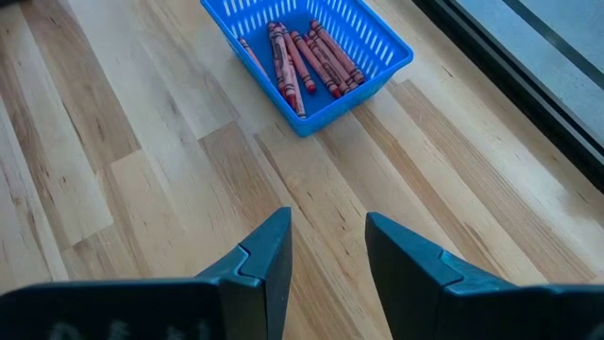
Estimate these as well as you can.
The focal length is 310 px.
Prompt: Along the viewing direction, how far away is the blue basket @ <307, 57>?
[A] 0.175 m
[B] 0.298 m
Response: B

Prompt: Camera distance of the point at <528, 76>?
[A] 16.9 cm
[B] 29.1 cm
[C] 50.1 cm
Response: B

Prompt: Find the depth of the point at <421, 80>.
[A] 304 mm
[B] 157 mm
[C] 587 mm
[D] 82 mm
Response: A

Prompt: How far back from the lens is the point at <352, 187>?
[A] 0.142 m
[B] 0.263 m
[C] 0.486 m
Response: B

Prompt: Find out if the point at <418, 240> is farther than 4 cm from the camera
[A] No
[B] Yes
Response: B

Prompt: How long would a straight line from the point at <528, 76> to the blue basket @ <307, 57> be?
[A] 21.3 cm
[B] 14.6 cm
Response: A

